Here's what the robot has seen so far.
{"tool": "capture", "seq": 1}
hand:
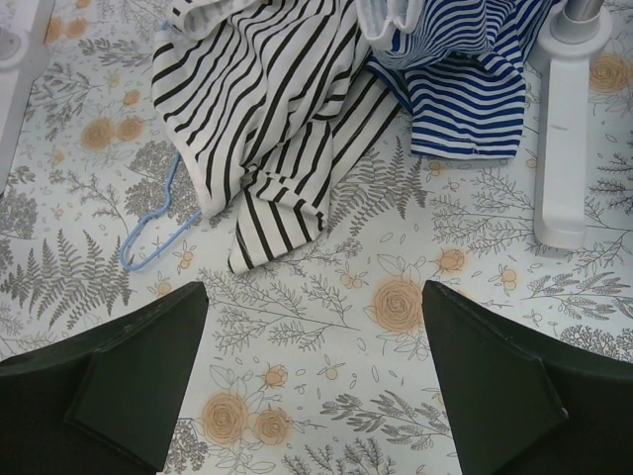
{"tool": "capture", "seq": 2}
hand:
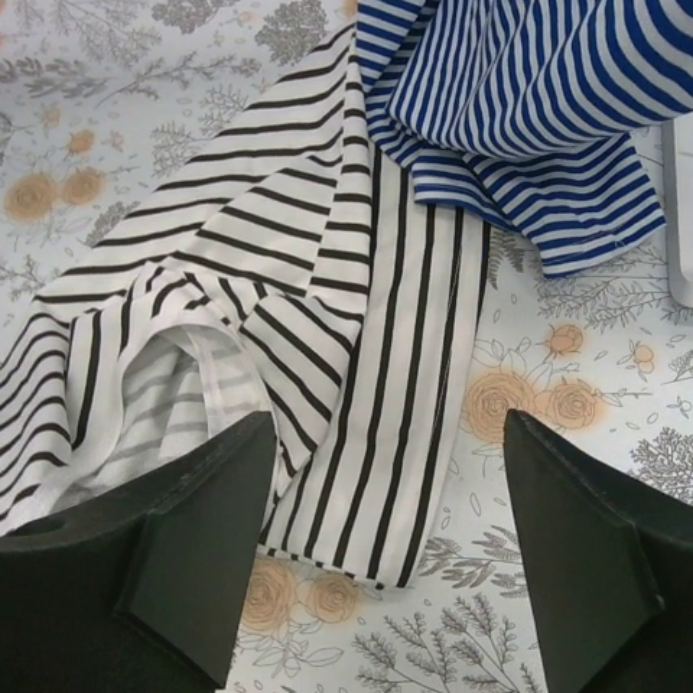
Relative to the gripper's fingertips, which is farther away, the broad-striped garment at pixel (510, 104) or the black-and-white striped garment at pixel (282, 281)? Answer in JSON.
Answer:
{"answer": "black-and-white striped garment"}
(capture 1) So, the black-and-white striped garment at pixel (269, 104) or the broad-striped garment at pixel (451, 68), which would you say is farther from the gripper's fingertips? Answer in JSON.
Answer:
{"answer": "broad-striped garment"}
